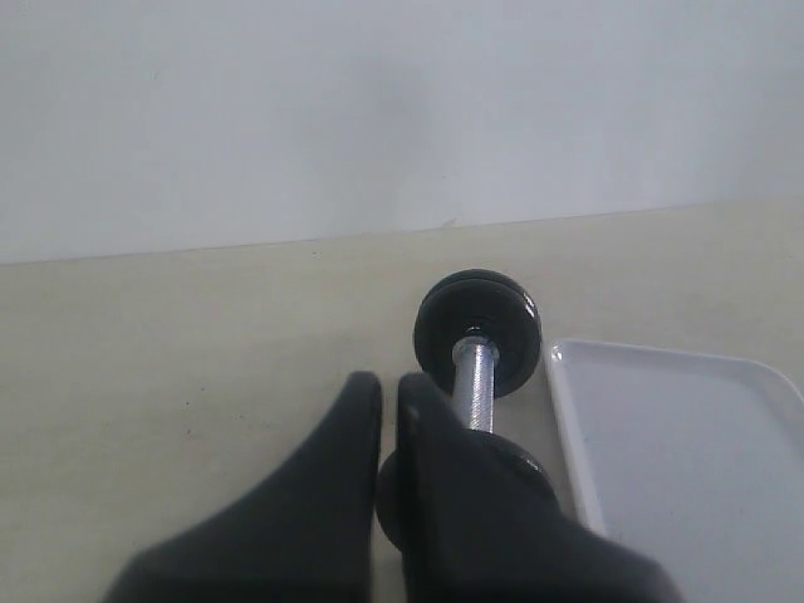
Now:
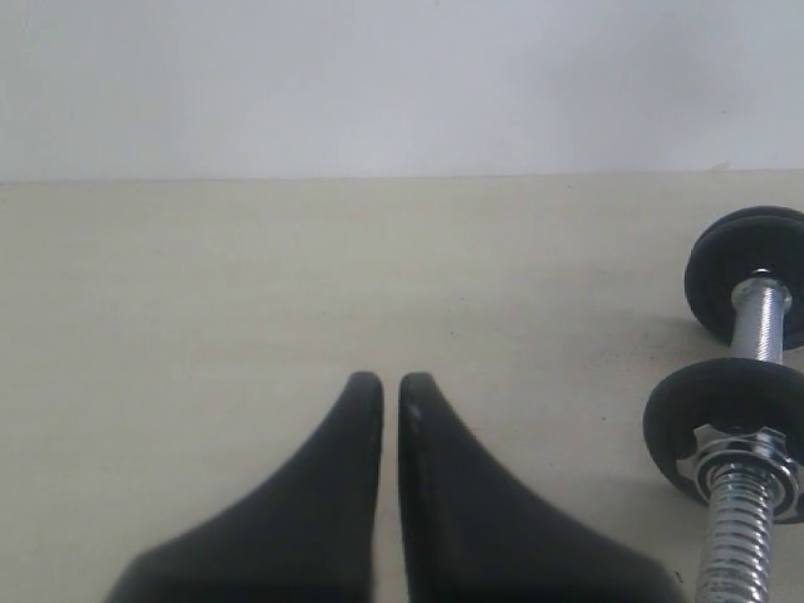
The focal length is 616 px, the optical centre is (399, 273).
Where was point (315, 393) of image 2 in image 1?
[25, 534]
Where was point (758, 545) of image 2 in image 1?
out of view
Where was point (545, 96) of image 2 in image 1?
[283, 166]
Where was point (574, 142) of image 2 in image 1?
[318, 209]
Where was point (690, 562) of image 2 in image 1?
out of view
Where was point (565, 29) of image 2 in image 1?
[293, 104]
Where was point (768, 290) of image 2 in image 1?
[479, 348]
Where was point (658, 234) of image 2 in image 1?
[399, 293]
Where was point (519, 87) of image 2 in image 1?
[256, 158]
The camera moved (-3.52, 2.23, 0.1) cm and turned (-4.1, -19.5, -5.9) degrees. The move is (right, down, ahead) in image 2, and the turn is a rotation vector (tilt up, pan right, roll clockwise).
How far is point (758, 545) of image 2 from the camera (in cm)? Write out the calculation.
Same point in image 1: out of view, so can't triangulate
Estimated depth: about 23.4 cm
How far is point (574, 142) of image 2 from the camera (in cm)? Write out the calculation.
Same point in image 1: (318, 209)
Lens distortion: small
Corrected for the turn = (318, 209) rotated by (4.1, 19.5, 5.9) degrees = (540, 165)
Disparity in x = 540 - 574 = -34 px
Pixels from centre = 540 - 399 = 141 px
Depth = (focal length * move right - pixels from centre * move ahead) / disparity = (616 * (-3.52) - 141 * 0.1) / (-34) = (-2168.32 - 14.1) / (-34) = -2182.42 / (-34) = 64.2 cm
